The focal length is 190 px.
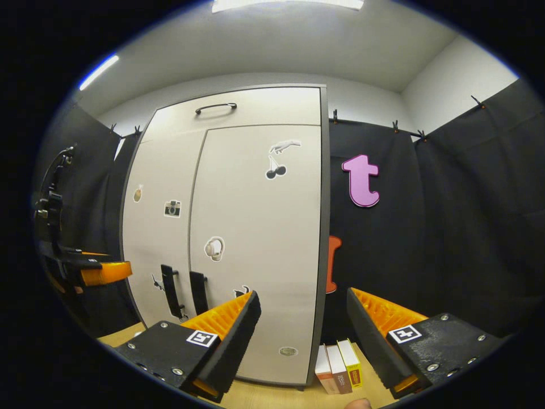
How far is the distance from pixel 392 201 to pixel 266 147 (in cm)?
68.6

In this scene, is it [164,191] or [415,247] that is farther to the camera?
[415,247]

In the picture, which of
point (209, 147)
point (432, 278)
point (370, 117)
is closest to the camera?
point (209, 147)

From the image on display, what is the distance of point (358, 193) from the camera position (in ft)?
2.404

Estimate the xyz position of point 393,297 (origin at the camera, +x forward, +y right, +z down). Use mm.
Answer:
(613, 561, 514)

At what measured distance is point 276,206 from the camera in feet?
1.028

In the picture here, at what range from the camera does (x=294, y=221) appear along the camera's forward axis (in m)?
0.305

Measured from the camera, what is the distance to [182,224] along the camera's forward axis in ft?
1.144

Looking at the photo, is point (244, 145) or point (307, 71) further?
point (307, 71)

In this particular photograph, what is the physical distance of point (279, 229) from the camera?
307 mm

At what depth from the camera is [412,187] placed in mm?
707

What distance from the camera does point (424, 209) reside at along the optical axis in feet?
2.224

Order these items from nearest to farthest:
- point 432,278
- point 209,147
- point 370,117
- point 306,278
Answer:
point 306,278 → point 209,147 → point 432,278 → point 370,117

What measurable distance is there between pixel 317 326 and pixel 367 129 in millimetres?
982

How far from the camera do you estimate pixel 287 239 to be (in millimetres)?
302

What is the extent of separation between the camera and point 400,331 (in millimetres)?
51

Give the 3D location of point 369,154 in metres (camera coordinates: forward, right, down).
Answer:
(0.760, 0.465, -0.285)

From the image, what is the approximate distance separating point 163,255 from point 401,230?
35.89 inches

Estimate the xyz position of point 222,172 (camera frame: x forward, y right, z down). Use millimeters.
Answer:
(343, -100, -71)

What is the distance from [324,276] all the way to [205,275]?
228 mm

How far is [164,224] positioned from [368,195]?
777mm

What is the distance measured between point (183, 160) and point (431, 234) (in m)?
1.026

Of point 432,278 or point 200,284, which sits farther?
point 432,278
